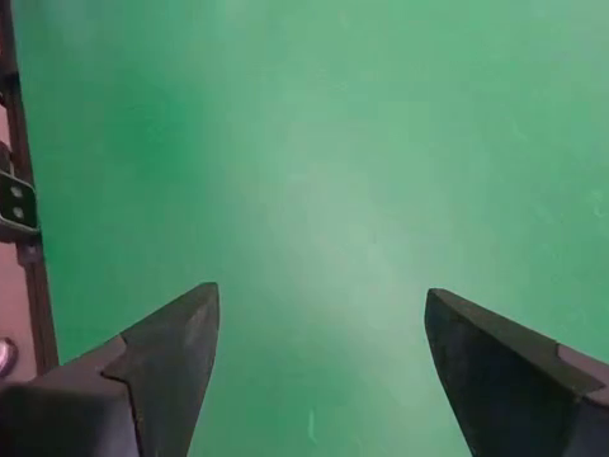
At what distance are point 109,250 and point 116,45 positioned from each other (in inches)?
8.00

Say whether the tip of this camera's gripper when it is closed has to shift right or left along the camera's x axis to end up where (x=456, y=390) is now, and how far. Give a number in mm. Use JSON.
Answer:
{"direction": "right", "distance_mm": 28}

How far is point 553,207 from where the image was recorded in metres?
0.34

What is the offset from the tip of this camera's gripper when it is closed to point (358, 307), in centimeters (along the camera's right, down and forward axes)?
(3.5, 4.1, 20.6)

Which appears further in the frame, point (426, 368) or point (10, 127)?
point (10, 127)

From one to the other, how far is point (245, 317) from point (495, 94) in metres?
0.29

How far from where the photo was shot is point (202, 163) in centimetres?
35.0

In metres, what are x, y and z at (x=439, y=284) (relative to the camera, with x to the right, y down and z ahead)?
(0.103, 0.043, 0.320)

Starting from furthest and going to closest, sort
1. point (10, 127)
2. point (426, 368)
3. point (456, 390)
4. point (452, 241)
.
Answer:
point (10, 127), point (452, 241), point (426, 368), point (456, 390)

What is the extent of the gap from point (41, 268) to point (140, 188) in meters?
0.10

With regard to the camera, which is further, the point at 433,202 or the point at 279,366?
the point at 433,202

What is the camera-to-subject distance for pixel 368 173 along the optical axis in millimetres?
346

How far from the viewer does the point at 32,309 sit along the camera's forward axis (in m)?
0.32

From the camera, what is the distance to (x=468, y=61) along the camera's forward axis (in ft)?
1.24

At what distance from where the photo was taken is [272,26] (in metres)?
0.39

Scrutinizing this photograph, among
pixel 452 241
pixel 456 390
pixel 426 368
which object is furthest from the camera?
pixel 452 241

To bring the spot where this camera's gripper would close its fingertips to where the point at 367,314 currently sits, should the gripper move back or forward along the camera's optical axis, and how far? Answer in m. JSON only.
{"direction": "forward", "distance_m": 0.205}

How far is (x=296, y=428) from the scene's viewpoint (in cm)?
29.2

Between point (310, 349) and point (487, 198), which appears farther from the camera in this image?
point (487, 198)

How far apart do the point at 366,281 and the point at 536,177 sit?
167 mm

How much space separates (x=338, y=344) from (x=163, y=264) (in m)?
0.15

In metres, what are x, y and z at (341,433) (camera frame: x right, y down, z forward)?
(0.026, 0.145, 0.291)

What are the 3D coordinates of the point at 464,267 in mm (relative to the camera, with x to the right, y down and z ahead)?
(124, 30, 324)

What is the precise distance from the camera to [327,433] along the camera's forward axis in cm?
29.1

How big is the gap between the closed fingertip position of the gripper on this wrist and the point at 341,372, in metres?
0.21

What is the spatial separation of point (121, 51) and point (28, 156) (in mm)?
130

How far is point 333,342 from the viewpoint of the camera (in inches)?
12.14
